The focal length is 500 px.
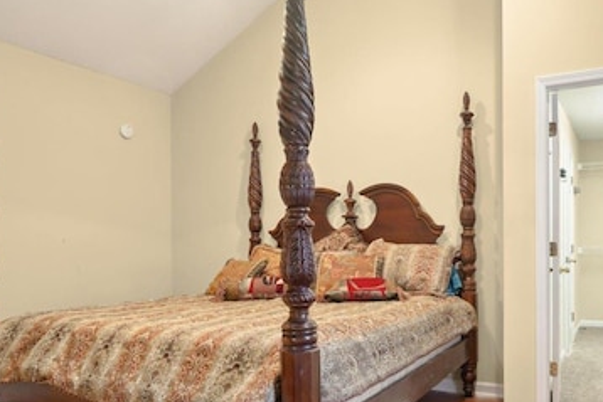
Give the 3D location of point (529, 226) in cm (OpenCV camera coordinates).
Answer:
(131, 14, 270)

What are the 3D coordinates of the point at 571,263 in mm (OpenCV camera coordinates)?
(2647, 601, 4517)

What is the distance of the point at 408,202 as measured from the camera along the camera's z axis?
3681 millimetres

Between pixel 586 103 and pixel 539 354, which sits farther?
pixel 586 103

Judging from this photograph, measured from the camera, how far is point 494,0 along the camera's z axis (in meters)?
3.50

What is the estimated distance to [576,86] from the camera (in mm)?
2652

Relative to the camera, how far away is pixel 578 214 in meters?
6.08

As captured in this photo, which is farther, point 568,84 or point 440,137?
point 440,137

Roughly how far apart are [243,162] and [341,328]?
9.42 ft

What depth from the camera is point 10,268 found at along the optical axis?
12.7ft

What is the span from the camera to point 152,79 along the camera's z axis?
4.88 m

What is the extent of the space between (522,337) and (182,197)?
341cm

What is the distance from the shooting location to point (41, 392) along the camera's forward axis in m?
2.32

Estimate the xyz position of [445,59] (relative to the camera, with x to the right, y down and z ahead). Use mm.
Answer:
(1066, -1025, 3666)

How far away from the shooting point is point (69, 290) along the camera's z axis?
4202 millimetres

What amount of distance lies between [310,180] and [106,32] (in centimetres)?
311

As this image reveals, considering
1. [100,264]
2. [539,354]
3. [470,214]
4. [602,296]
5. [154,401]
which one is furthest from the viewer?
[602,296]

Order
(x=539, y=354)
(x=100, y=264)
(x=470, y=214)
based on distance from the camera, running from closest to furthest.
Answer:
(x=539, y=354)
(x=470, y=214)
(x=100, y=264)

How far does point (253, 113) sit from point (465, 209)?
215 cm

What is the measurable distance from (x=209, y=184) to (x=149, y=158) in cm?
57

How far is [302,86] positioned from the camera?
1.74 metres

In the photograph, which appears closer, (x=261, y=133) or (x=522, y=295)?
(x=522, y=295)

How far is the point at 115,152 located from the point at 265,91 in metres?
1.36
